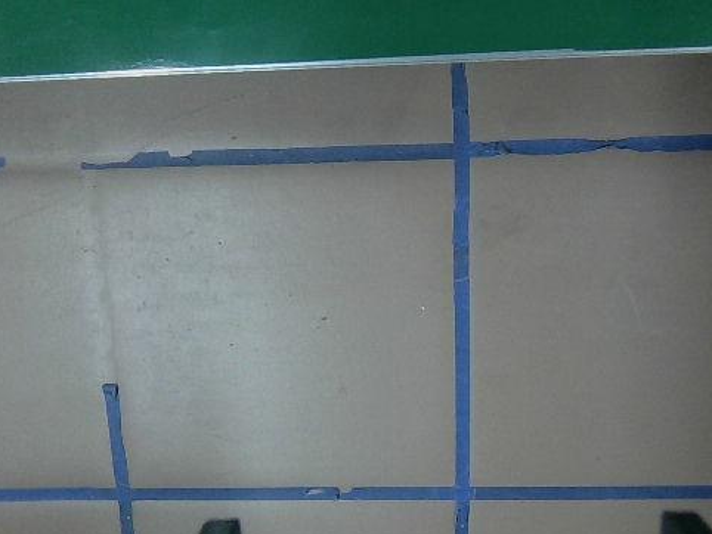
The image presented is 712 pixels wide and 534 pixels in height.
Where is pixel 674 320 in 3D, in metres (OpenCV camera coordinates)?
(0.214, 0.036, 0.447)

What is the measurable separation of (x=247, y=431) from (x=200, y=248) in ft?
0.44

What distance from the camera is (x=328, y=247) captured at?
462mm

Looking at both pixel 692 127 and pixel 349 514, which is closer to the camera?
pixel 692 127

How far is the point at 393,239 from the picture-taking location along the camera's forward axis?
1.497 ft

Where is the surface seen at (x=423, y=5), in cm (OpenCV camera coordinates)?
(3.5, -13.8, 36.1)

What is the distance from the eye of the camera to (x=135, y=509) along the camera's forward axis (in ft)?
1.68

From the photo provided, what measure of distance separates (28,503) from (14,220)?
21.2 centimetres

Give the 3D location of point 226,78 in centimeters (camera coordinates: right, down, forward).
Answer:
(-8.3, -12.1, 44.9)

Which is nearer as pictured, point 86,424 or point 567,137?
point 567,137

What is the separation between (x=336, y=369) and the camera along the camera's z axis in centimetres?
47.7

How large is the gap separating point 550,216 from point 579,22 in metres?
0.13

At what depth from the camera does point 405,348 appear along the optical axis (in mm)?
469

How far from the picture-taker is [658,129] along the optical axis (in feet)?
1.40

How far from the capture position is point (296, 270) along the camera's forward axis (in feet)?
1.53

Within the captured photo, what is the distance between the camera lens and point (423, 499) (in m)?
0.49

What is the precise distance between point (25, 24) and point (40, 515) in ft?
1.15

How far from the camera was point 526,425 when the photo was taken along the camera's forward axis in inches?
18.51

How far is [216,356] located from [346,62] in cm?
22.7

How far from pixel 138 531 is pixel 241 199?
26.3cm
